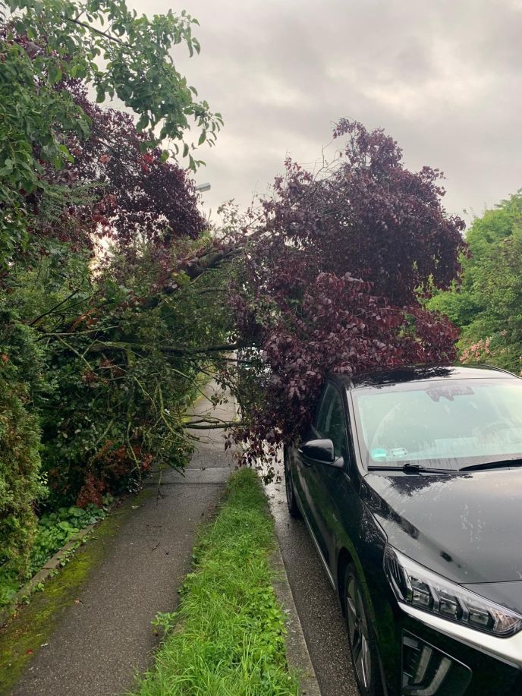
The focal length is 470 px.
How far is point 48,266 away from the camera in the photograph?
5457 mm

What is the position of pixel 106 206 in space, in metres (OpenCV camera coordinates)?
(-2.05, -1.87, 6.26)

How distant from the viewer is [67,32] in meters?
4.29

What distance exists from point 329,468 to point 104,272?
4830mm

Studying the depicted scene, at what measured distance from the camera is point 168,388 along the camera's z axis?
6.23 m

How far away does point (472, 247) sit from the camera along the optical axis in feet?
88.9

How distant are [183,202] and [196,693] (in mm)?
6112

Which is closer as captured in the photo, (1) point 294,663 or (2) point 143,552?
(1) point 294,663

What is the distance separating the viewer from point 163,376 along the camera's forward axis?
609 centimetres

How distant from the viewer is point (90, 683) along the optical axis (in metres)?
2.83

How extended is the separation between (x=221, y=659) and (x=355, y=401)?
1.83m

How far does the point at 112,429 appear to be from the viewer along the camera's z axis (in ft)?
18.9

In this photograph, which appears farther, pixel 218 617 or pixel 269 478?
pixel 269 478

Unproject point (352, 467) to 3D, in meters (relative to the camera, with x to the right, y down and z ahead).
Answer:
(0.56, 0.73, 2.89)

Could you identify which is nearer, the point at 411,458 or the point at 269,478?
the point at 411,458

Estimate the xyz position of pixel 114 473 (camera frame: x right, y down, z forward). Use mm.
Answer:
(-1868, 1593, 6004)

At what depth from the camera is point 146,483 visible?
23.3 ft

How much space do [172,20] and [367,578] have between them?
462cm

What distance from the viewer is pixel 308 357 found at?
483 cm

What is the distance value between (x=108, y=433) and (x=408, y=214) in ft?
15.1

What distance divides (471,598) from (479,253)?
27.6 metres

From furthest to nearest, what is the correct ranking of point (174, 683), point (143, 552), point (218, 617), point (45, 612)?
point (143, 552) → point (45, 612) → point (218, 617) → point (174, 683)

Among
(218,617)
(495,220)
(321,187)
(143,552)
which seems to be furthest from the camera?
(495,220)
